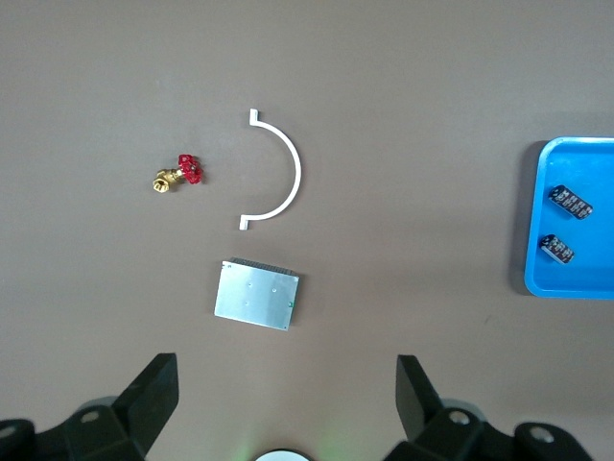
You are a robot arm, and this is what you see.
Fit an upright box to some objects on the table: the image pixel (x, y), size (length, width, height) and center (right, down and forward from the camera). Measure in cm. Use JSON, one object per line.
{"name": "brass valve", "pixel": [190, 170], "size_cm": [7.9, 4.8, 4.2], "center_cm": [-21.5, -9.5, 61.7]}

